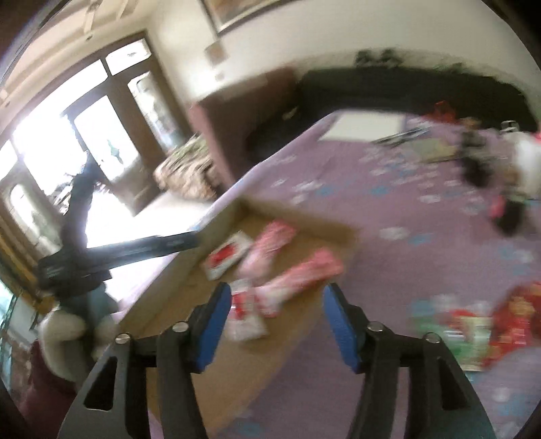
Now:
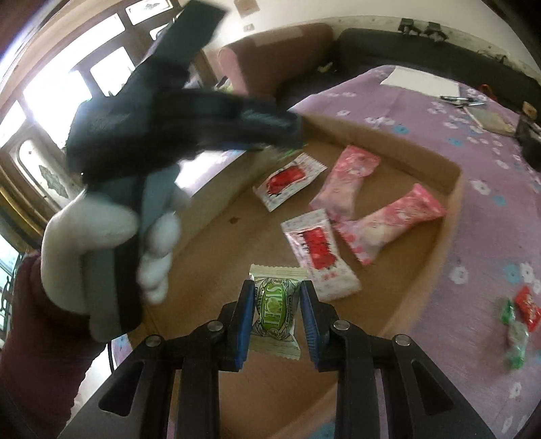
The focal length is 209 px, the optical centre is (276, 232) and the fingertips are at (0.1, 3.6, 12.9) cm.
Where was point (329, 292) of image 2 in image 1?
[245, 336]
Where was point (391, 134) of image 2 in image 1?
[304, 209]
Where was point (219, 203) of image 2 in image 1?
[179, 277]
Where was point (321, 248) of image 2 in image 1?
[242, 306]
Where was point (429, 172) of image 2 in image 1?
[334, 235]
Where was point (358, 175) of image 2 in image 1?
[274, 248]
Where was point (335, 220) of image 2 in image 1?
[254, 285]
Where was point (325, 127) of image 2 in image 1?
[256, 206]
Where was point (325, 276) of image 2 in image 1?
[243, 325]
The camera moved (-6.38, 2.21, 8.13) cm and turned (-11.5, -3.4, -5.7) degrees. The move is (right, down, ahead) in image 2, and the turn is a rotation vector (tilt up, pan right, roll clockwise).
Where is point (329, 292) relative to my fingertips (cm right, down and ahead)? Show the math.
Same point in image 1: (245, 336)
Lens distortion: too large to triangulate
Depth by eye: about 13.4 cm
Right of the camera: about 3.6 cm
Down from the camera: about 4.1 cm
Offset = (right, down, depth) - fingertips = (3.6, 4.1, 13.4) - (0.1, 3.6, 12.9) = (3.5, 0.5, 0.5) cm
Between the fingers? maybe
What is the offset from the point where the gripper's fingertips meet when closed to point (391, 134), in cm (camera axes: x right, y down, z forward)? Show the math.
Same point in image 1: (304, 209)
Lens distortion: too large to triangulate
Depth by eye: about 17.0 cm
Right of the camera: about 11.6 cm
Down from the camera: about -9.8 cm
Offset = (right, down, depth) - fingertips = (11.6, -9.8, 17.0) - (0.1, 3.6, 12.9) = (11.5, -13.4, 4.1) cm
Between the fingers? no
